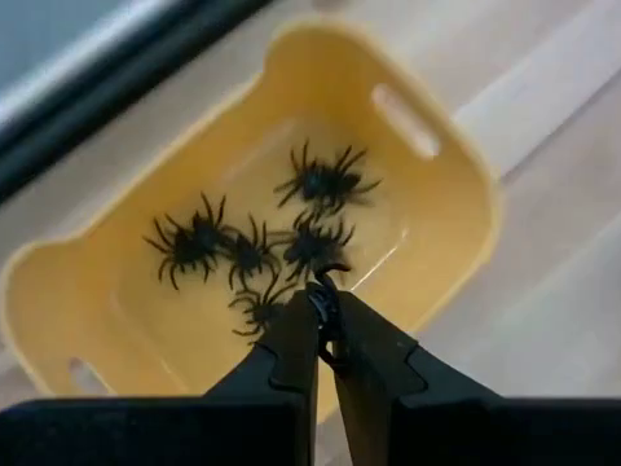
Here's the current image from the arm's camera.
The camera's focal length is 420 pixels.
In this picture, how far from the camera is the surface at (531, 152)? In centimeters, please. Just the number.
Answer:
20.8
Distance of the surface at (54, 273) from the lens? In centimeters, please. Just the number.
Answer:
14.2
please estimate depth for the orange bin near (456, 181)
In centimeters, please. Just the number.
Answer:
15.3
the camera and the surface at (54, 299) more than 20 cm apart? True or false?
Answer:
false
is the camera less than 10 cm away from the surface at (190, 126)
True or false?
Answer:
false
